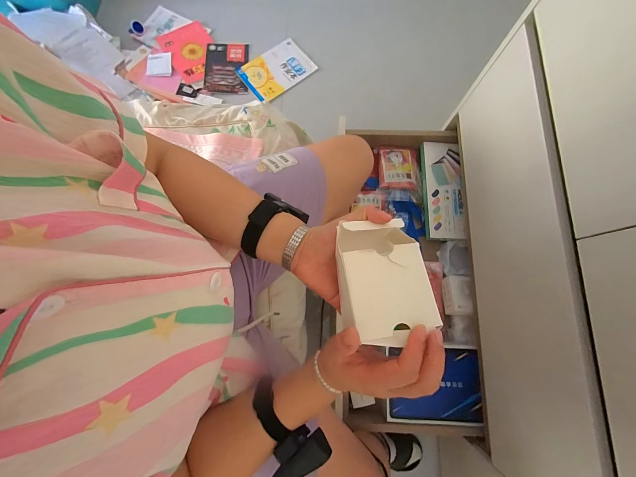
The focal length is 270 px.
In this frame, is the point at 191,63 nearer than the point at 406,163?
No

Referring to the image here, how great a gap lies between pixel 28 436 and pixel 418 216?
0.86 m

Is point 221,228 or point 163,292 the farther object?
point 221,228

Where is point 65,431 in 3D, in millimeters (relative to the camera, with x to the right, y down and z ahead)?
(-127, 97, 135)

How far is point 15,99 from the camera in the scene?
0.15 metres

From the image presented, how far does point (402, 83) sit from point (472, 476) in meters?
1.75

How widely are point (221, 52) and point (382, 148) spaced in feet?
2.73

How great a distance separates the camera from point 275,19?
4.181 feet

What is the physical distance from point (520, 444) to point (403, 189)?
0.66 meters

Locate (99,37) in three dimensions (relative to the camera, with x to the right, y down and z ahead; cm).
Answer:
(-88.8, -81.4, 109.2)

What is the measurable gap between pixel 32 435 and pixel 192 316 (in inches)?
3.69

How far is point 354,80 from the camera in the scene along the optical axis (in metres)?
1.23

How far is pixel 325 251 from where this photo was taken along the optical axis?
0.31 metres

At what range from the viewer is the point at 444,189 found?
840mm

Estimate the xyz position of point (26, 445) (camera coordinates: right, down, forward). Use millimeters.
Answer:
(-137, 97, 127)

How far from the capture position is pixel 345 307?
30.5 centimetres

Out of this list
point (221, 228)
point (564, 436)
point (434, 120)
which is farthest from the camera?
point (434, 120)

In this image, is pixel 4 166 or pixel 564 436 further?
pixel 564 436

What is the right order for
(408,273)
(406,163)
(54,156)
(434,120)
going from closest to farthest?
1. (54,156)
2. (408,273)
3. (406,163)
4. (434,120)

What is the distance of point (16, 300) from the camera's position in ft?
0.46

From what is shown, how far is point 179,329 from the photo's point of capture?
199mm

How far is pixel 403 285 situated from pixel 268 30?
1.49 meters

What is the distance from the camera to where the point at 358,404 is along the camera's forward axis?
74.4cm
